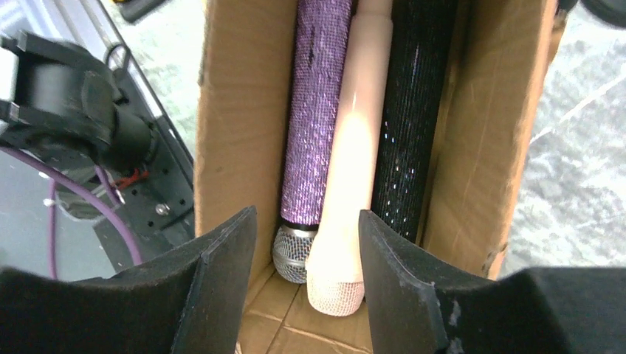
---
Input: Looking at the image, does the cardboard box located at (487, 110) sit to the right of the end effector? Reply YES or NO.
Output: YES
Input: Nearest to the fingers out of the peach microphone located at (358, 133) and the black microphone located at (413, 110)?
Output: The peach microphone
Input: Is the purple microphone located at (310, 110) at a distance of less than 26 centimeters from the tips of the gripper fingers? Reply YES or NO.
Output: YES
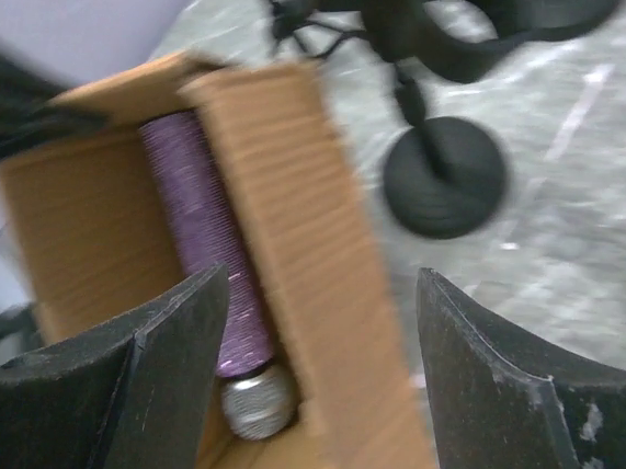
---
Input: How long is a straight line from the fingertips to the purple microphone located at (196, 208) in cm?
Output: 18.6 centimeters
